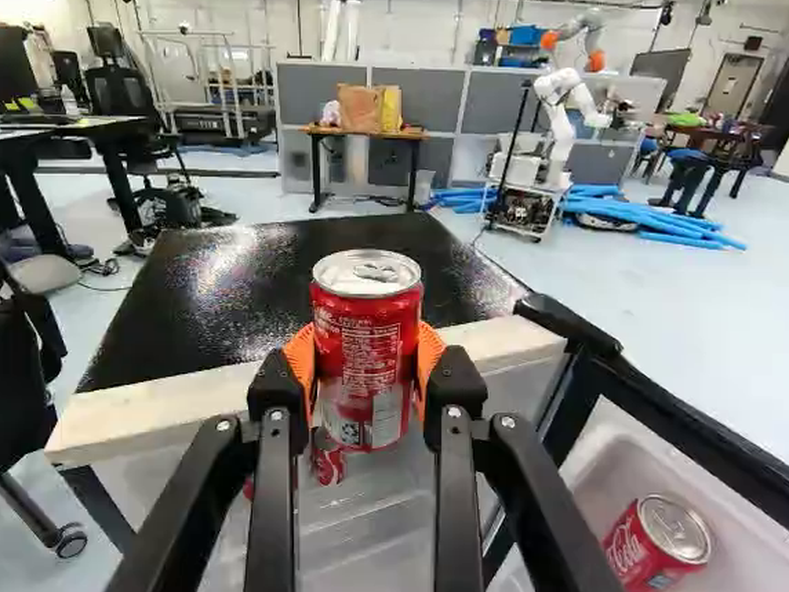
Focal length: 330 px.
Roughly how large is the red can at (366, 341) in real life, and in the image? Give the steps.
True size ~ 10.7 cm
Edges: (366, 250), (366, 450)
Size in pixels = 450 - 250 = 200 px
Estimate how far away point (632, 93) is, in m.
2.927
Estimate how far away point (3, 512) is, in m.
0.851
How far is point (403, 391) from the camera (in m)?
0.171
